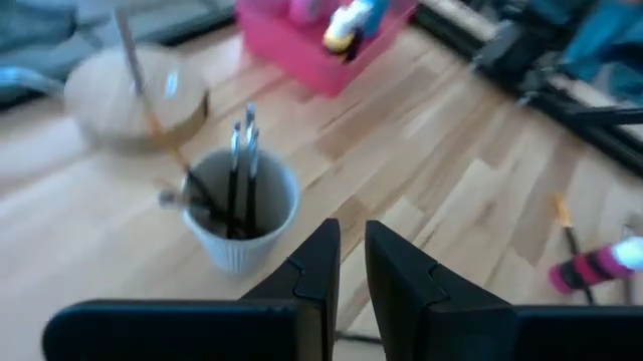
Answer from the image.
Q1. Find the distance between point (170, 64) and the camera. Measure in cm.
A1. 38.3 centimeters.

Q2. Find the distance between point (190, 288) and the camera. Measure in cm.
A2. 29.1 centimeters.

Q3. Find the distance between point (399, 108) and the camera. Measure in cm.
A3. 48.7 centimeters.

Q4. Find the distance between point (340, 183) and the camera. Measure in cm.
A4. 39.1 centimeters.

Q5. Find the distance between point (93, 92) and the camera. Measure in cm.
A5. 33.8 centimeters.

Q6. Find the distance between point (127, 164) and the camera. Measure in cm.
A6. 34.0 centimeters.

